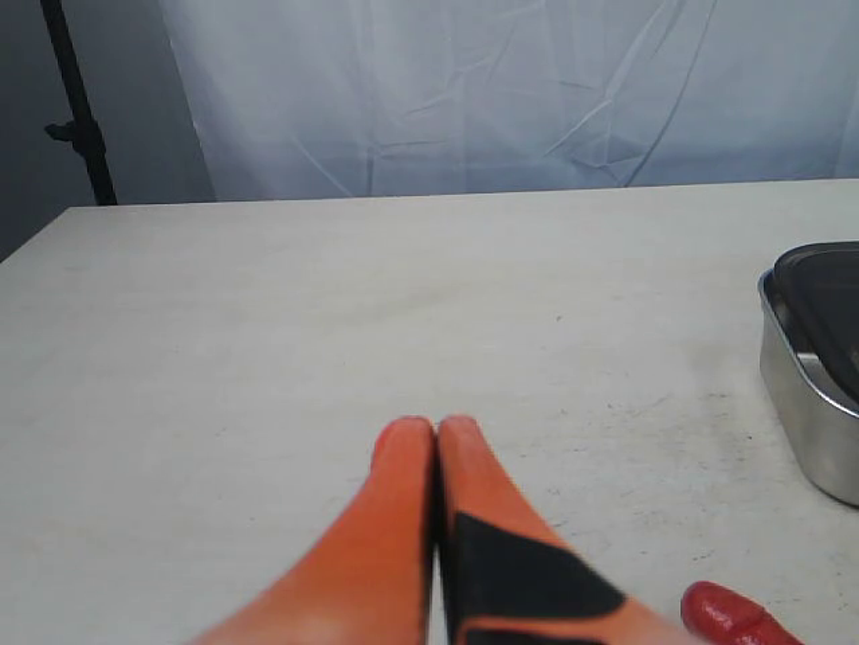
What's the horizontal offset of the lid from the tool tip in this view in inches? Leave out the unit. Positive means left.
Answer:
-8.3
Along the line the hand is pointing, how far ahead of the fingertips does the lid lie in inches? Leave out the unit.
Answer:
9.6
